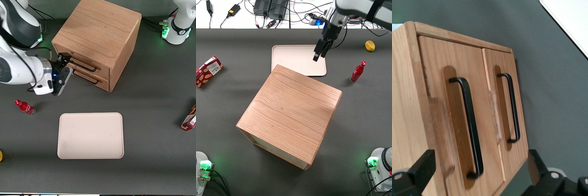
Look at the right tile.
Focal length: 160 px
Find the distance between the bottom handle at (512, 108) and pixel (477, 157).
They're about 6.2 inches apart.
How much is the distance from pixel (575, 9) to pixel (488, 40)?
Straight line: 10.2 inches.
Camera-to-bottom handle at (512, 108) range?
Estimated at 14.8 inches.
